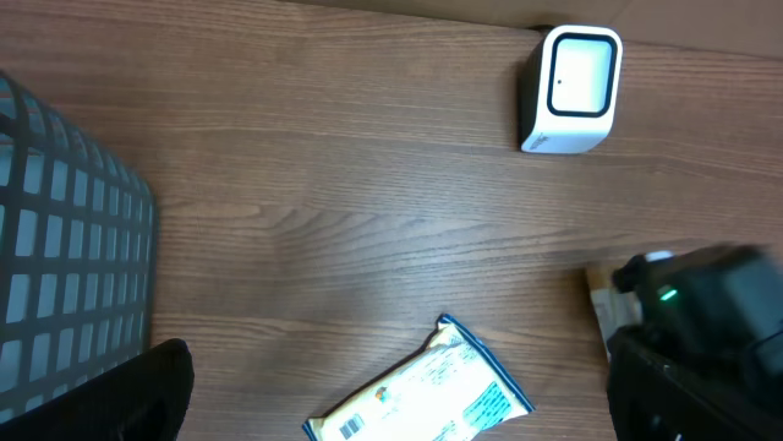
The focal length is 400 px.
[request] Would nudging the camera rightward bring the white barcode scanner closer to the middle of the view?
[reply] Yes
[request] Would tapping the white barcode scanner from the right move it closer to the middle of the image?
[reply] Yes
